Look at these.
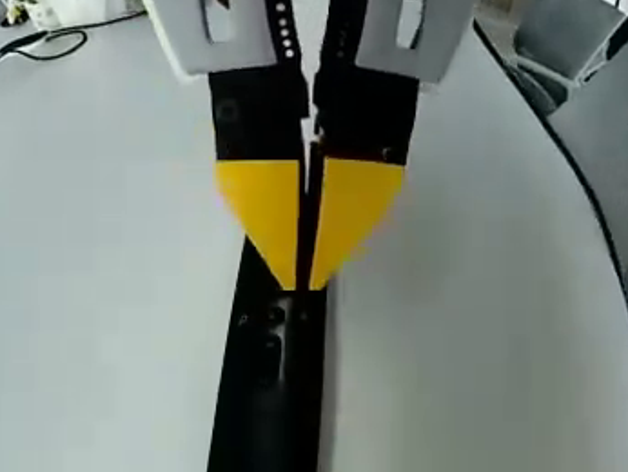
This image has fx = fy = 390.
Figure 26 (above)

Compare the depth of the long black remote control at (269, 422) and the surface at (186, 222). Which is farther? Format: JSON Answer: {"estimate": "surface at (186, 222)"}
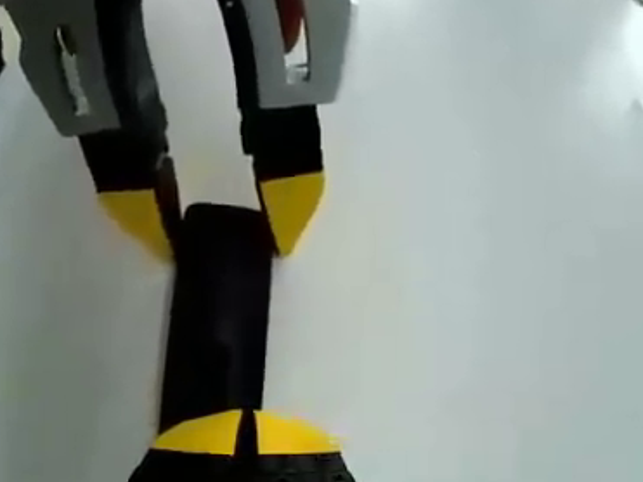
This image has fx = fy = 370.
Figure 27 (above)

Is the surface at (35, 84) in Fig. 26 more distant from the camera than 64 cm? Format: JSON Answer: {"estimate": false}
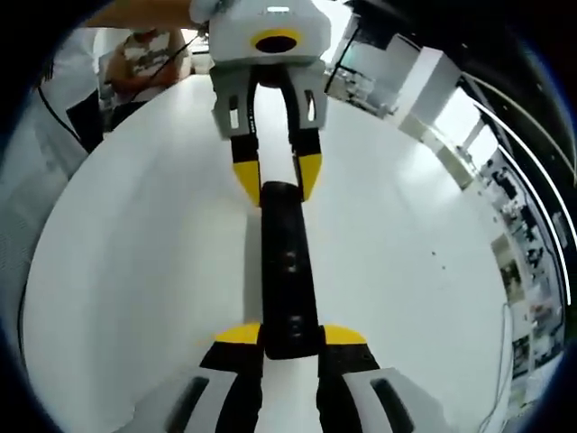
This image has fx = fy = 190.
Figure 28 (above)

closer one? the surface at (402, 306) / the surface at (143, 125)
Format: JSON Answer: {"estimate": "surface at (402, 306)"}
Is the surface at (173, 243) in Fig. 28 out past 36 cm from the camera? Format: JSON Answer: {"estimate": false}
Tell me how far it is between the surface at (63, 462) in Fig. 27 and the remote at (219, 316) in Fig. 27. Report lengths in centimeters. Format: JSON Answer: {"estimate_cm": 10.4}
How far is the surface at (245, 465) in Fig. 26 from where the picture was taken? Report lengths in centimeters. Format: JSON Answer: {"estimate_cm": 11.1}
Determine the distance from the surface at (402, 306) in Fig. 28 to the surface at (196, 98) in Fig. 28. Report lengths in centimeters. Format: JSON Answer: {"estimate_cm": 55.3}
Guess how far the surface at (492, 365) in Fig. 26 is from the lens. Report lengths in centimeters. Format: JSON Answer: {"estimate_cm": 15.2}
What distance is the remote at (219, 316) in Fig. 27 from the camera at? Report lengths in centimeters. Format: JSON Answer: {"estimate_cm": 12.7}
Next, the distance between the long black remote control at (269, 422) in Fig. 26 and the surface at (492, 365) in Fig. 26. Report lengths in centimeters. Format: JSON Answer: {"estimate_cm": 10.2}
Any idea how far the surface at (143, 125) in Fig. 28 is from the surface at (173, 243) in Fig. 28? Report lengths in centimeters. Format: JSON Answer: {"estimate_cm": 27.3}
